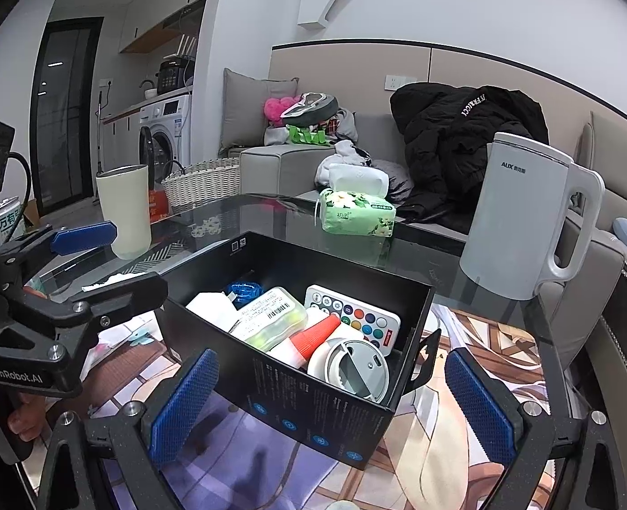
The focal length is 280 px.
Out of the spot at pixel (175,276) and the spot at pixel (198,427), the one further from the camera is the spot at pixel (175,276).
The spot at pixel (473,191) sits 30.6 inches from the camera.
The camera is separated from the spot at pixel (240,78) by 51.6 inches.
